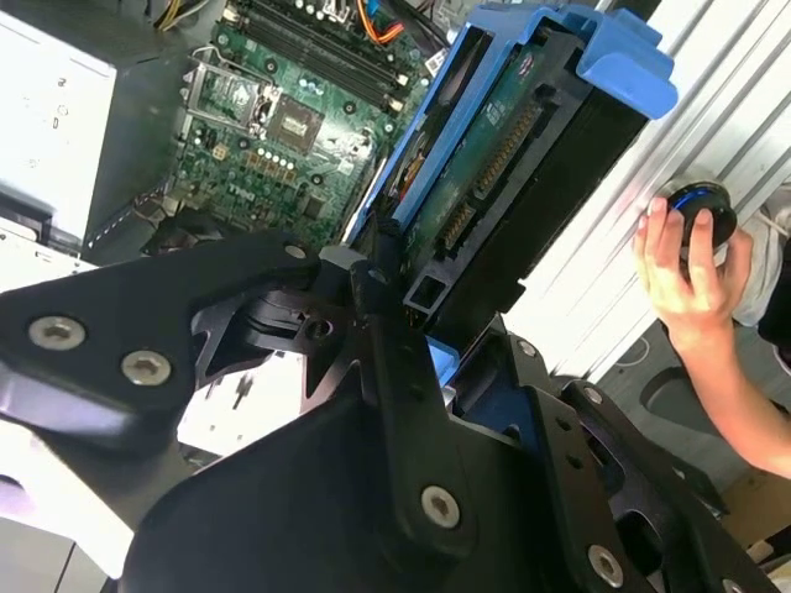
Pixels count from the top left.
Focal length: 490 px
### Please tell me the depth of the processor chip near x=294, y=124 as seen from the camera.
It's about 44.1 cm away.

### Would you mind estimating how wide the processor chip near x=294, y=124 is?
About 4.1 cm across.

